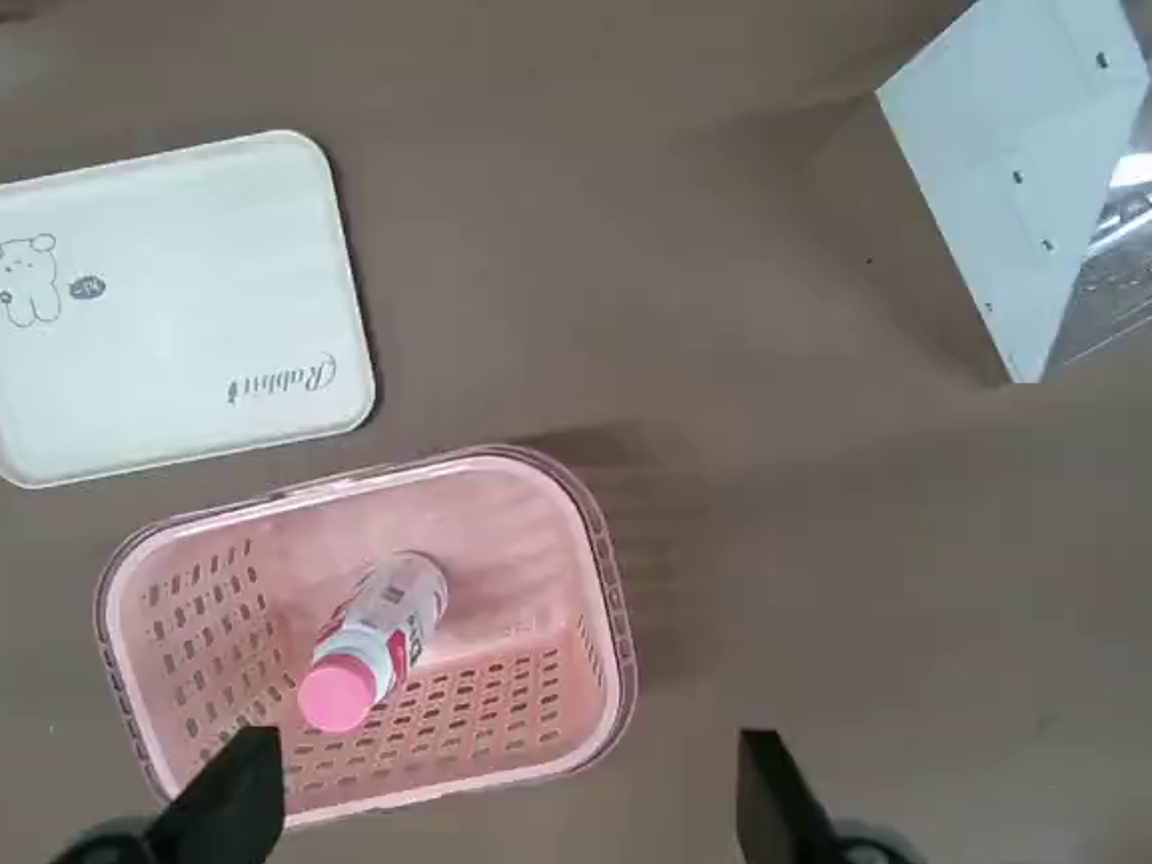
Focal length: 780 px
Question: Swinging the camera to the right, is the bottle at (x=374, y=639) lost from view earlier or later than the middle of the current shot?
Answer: earlier

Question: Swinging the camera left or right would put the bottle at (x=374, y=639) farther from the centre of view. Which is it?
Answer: right

